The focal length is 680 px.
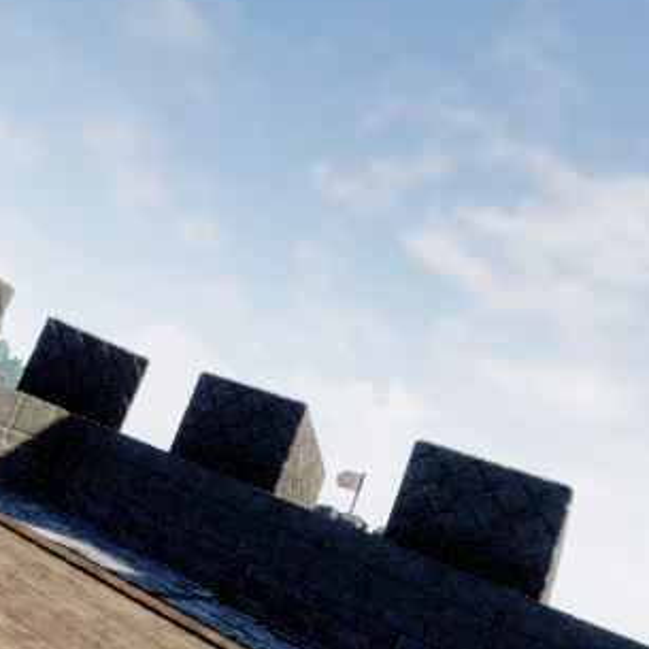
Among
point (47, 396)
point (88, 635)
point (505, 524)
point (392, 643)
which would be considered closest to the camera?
point (88, 635)

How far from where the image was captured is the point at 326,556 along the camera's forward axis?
612 centimetres

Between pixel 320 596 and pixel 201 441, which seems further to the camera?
pixel 201 441

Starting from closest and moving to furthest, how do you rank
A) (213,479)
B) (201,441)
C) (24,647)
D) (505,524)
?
(24,647)
(505,524)
(213,479)
(201,441)

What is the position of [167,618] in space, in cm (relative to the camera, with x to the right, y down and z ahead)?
(-105, 194, 430)

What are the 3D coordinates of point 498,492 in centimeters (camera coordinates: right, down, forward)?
(145, 149, 619)

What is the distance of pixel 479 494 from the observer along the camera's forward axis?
20.4ft

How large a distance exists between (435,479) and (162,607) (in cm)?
288

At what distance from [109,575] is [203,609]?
0.84 meters

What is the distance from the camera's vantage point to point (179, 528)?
21.8ft

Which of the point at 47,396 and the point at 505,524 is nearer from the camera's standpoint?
the point at 505,524

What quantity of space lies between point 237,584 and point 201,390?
2.14 metres

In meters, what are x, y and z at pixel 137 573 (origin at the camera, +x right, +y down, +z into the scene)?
(-1.58, 2.09, 5.42)

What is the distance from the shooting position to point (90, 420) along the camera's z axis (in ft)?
26.0

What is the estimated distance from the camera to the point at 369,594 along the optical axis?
232 inches

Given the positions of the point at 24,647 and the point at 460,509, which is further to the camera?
the point at 460,509

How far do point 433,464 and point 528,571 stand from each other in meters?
1.15

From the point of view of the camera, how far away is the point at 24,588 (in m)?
3.59

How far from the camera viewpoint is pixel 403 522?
20.7 ft

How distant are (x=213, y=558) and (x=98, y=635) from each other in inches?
123

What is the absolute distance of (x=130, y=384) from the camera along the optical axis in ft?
26.8

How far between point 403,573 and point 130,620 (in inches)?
106

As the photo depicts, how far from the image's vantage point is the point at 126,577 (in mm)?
5066
